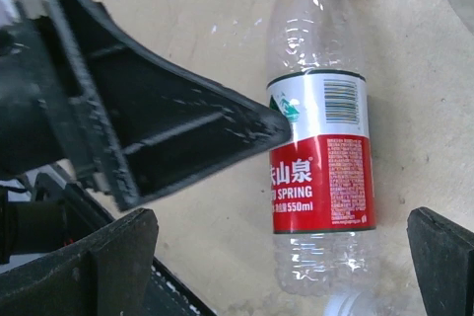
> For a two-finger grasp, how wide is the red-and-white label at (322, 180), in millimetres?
56
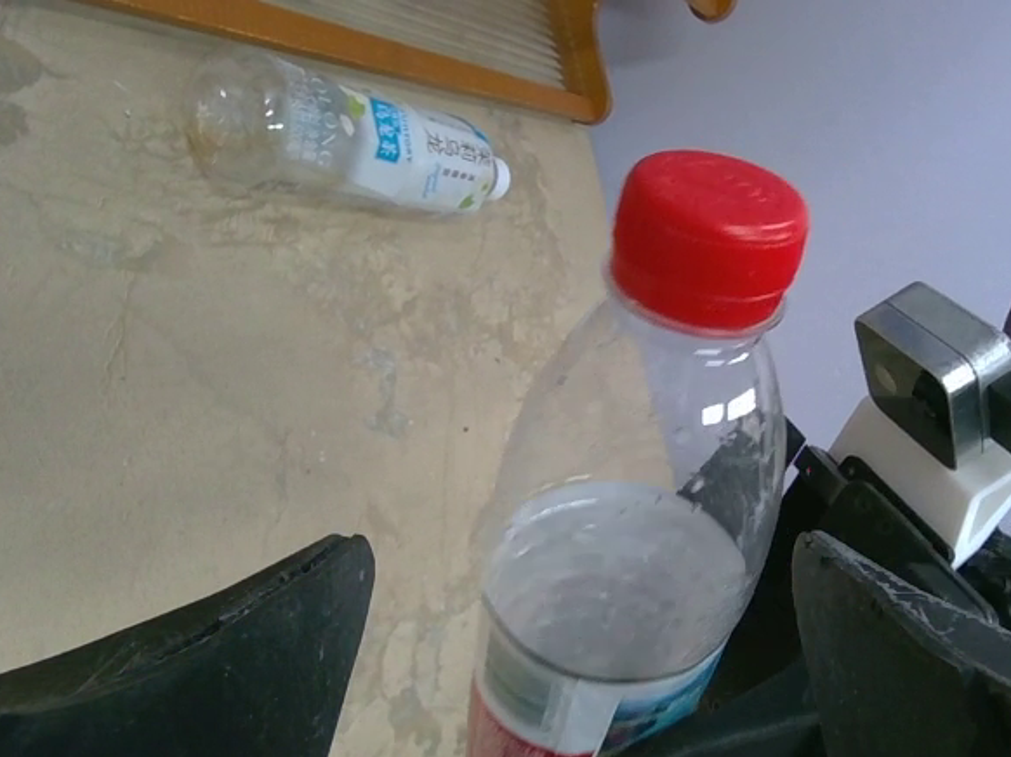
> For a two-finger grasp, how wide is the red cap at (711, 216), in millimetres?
31
